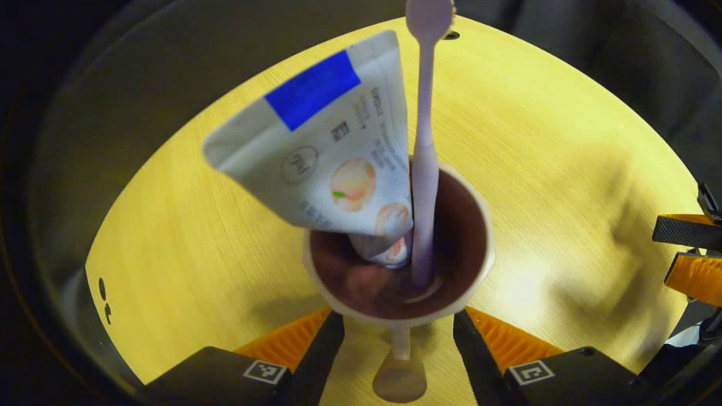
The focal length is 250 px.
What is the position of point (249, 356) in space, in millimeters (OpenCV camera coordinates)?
(-49, 69, 75)

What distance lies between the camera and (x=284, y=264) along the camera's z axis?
0.736 ft

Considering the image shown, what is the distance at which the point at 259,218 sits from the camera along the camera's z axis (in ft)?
0.817

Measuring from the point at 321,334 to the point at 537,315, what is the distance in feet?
0.629

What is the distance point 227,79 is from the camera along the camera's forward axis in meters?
0.303

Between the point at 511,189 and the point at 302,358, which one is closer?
the point at 302,358

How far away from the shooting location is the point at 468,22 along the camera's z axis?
13.98 inches

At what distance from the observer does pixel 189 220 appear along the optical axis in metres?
0.269

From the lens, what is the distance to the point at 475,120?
9.86 inches

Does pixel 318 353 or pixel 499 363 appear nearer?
pixel 499 363

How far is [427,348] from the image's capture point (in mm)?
172

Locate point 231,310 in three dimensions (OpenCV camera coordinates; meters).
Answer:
(-0.144, 0.127, 0.216)

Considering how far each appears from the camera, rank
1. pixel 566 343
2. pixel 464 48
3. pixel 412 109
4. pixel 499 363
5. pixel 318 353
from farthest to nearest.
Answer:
pixel 464 48 → pixel 412 109 → pixel 566 343 → pixel 318 353 → pixel 499 363

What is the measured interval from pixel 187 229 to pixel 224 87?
0.816 ft

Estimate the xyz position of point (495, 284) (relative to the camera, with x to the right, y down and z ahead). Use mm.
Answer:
(115, 82, 183)

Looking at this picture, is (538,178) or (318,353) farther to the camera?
(538,178)

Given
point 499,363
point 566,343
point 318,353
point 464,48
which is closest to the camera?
point 499,363

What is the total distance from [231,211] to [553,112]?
436 mm

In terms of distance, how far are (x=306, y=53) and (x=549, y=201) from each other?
1.487 ft

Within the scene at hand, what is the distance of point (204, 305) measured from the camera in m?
0.222

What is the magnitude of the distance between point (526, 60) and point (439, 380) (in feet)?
1.731

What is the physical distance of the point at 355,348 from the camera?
18.4 cm

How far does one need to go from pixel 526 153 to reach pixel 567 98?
0.177 meters
